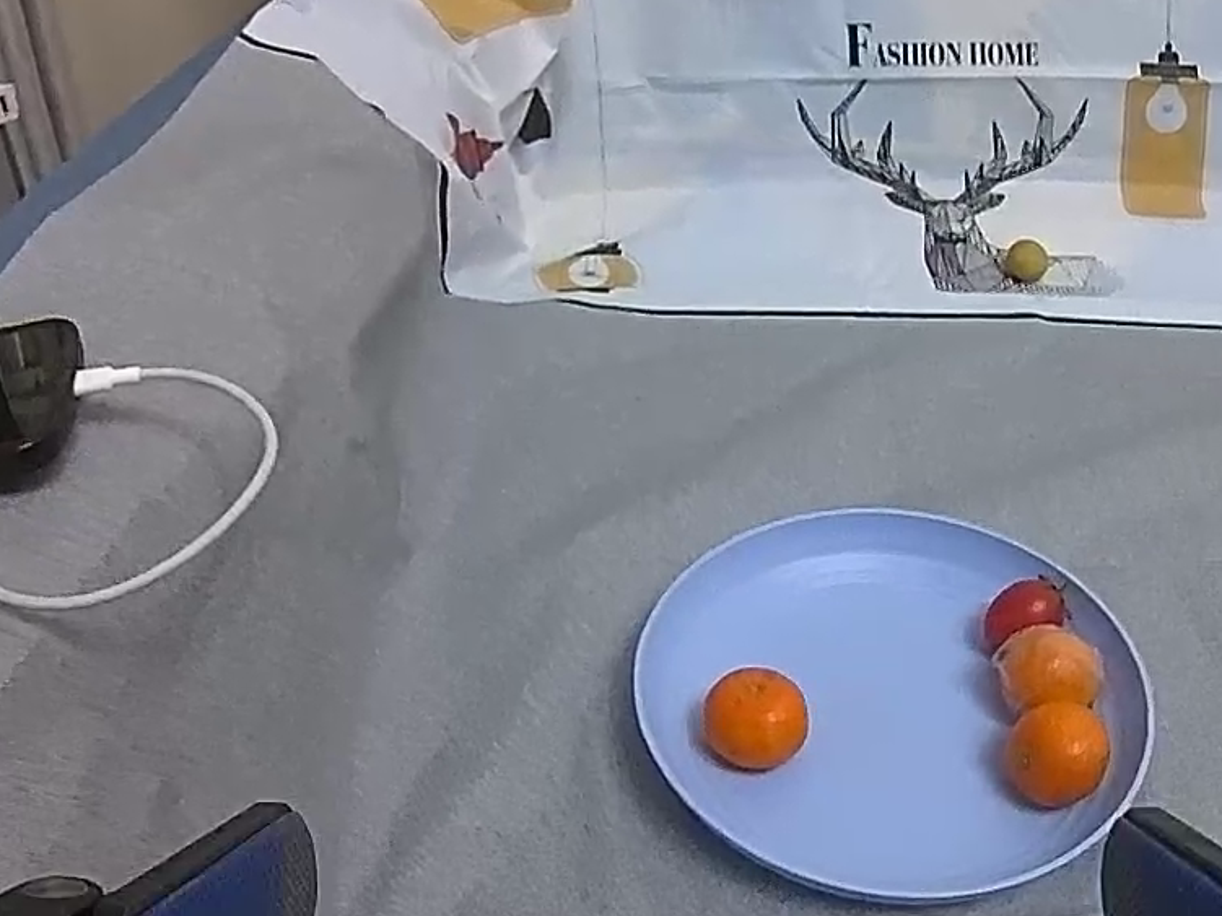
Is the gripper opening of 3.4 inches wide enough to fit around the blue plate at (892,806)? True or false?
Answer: False.
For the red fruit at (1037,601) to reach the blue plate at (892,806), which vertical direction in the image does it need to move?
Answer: Down.
